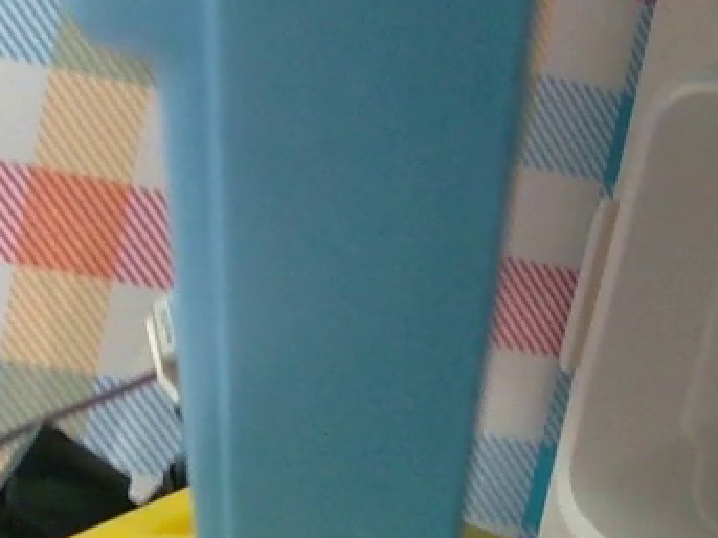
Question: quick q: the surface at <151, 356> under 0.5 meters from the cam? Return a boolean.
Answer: false

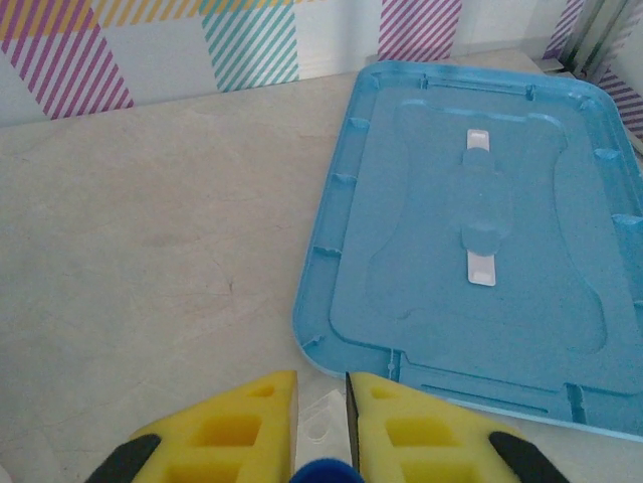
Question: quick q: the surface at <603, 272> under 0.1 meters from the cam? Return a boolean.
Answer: false

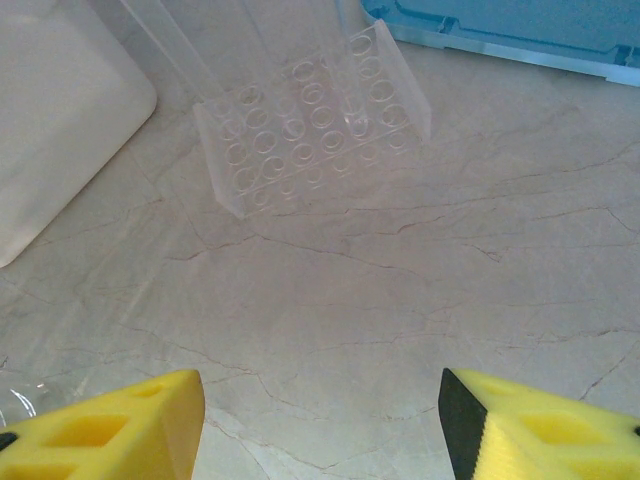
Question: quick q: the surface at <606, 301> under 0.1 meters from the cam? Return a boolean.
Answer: false

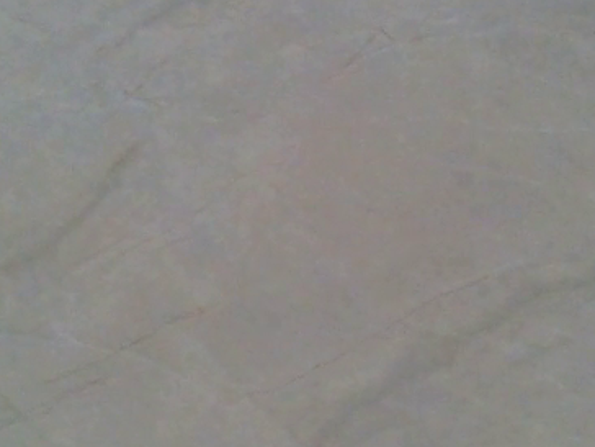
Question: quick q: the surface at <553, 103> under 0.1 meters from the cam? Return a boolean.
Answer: false

